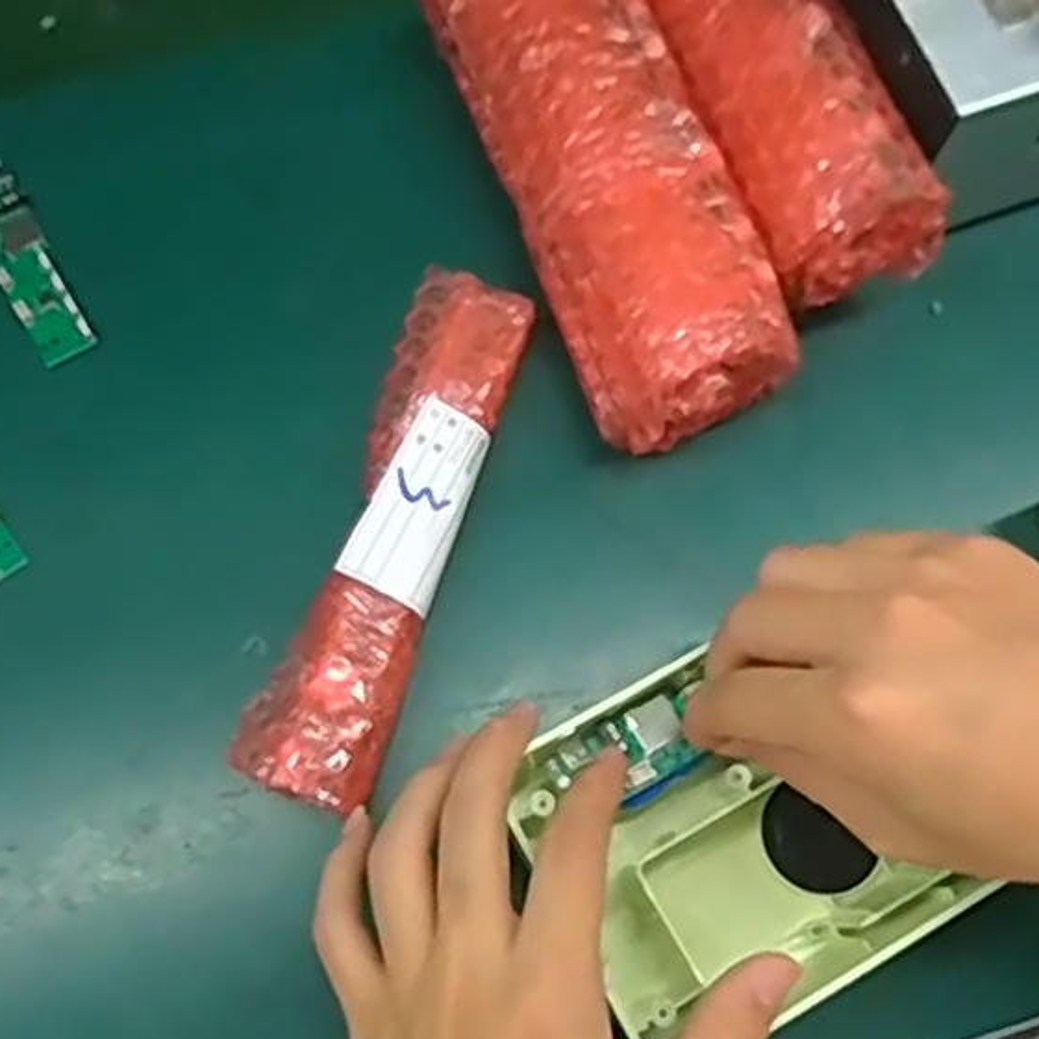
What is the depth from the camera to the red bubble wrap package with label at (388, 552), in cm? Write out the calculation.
Edge pixels: (471, 272), (288, 797)
Physical size across the line of sight ≈ 19.4 cm
Size in the image = √((471 − 288)² + (797 − 272)²) = 556 px
Focal length ≈ 1110 px
Distance from the camera = focal length × physical size ÷ size in the image = 1110 × 19.4 ÷ 556 = 38.7 cm
